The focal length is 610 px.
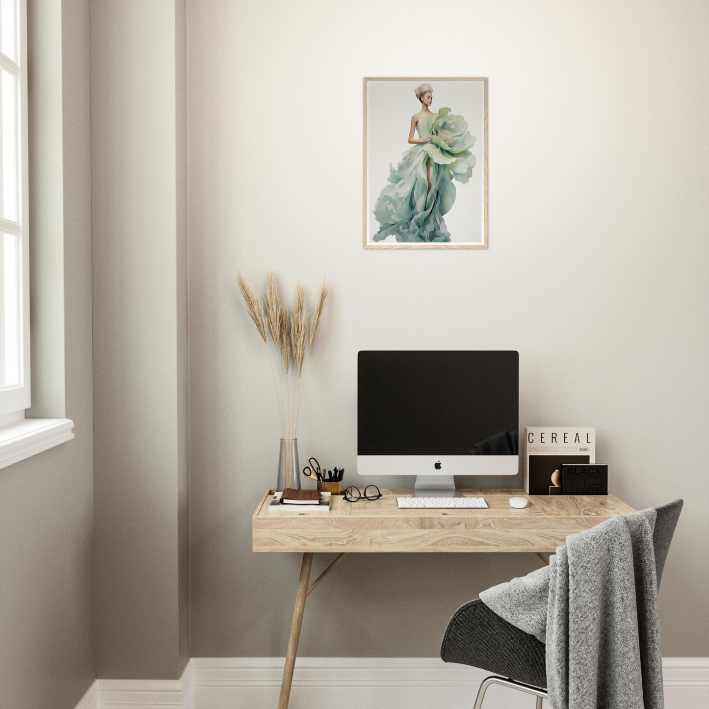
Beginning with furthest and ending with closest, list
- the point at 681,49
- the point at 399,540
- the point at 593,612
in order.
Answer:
1. the point at 681,49
2. the point at 399,540
3. the point at 593,612

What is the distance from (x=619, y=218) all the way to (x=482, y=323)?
0.63 meters

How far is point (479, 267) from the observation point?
2211 mm

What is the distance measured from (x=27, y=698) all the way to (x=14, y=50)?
1.79 meters

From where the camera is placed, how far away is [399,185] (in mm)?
2203

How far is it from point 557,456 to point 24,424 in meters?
1.69

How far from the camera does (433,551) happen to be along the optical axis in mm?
1854

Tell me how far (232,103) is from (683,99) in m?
1.63

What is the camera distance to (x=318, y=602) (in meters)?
2.25

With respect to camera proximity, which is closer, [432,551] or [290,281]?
[432,551]

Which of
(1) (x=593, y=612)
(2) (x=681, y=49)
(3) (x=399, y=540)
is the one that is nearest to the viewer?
(1) (x=593, y=612)

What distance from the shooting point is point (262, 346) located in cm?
223

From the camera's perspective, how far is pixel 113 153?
2037 millimetres

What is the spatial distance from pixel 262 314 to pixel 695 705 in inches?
83.7

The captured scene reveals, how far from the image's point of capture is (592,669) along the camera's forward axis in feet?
4.33

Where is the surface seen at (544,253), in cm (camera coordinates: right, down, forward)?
(69, -37, 221)

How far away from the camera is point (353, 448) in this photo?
7.33 ft

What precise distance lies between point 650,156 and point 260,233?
1.44 meters

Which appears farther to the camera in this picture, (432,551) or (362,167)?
(362,167)

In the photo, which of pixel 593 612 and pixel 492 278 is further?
pixel 492 278

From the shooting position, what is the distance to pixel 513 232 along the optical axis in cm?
221

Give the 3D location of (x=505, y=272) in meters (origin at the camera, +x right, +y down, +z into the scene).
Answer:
(0.55, -0.30, 2.21)

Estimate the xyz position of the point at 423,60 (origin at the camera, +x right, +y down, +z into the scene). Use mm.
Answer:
(248, -1063, 2193)
